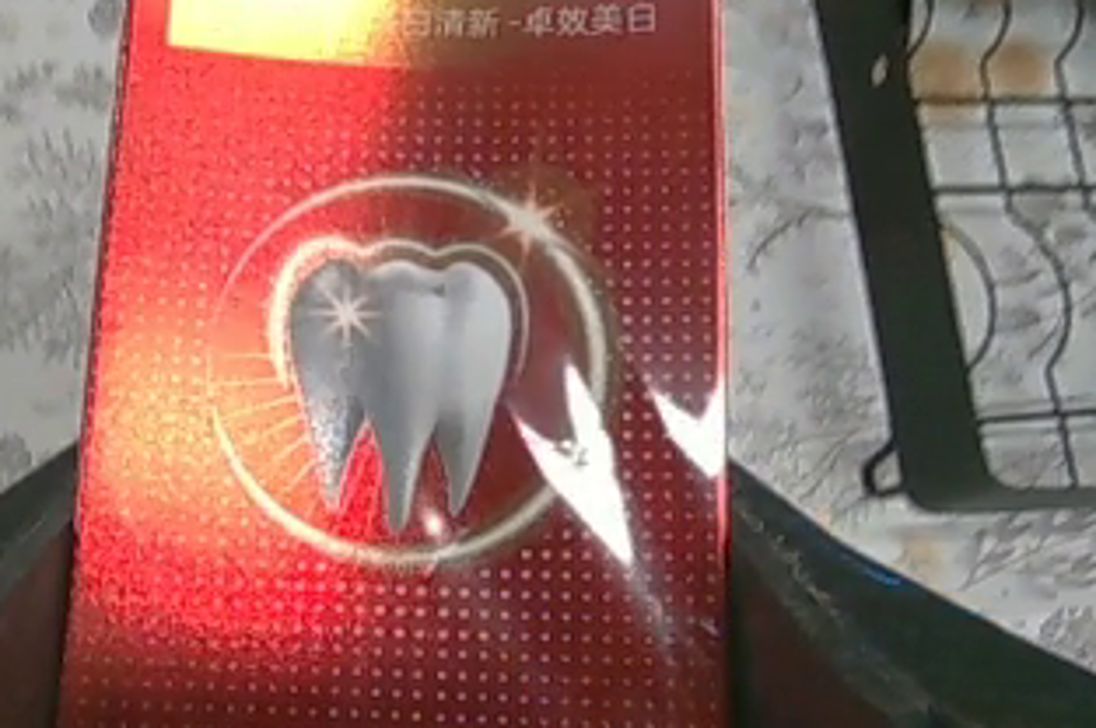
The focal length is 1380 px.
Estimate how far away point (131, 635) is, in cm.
10.9
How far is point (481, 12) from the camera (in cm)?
12.4
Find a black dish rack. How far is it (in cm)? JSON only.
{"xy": [1073, 187], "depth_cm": 55.4}
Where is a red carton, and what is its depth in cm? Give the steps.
Pixel: (393, 642)
Edges: (110, 210), (723, 210)
Size in pixels = 723 - 110 = 613 px
True size ~ 5.3 cm
Depth = focal length * true size / size in pixels = 1380 * 5.3 / 613 = 11.9 cm
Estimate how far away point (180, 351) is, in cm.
11.5
